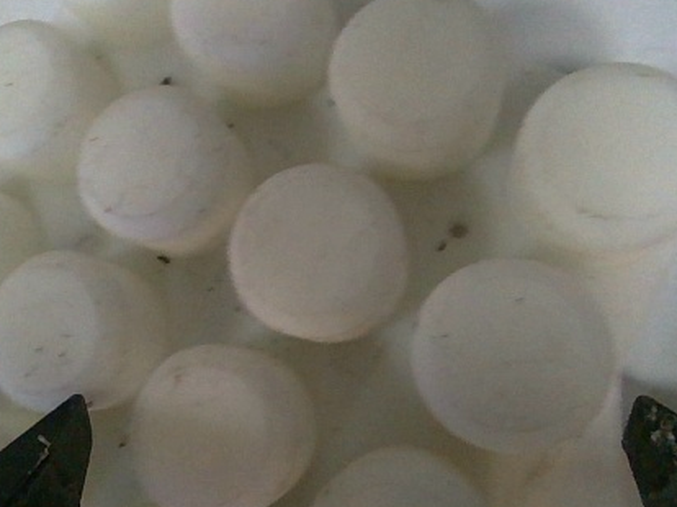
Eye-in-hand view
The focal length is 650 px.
[request] If I'm looking through this camera, how far away is pixel (430, 252)?
[reply] 11.0 cm
[request] what depth is pixel (108, 347) at
[reply] 10.1 cm
[request] Guess how far pixel (628, 223) is from the lens.
[reply] 8.6 cm
[request] depth of pixel (651, 215)
[reply] 8.5 cm
[request] What's the camera depth reading for pixel (581, 10)?
[reply] 11.9 cm
[request] Where along the depth axis is pixel (0, 494), counting from the camera?
[reply] 7.4 cm
[request] Camera-to-pixel (188, 408) range?
[reply] 9.3 cm
[request] Please estimate how far pixel (628, 223) lies from pixel (108, 347).
[reply] 7.7 cm
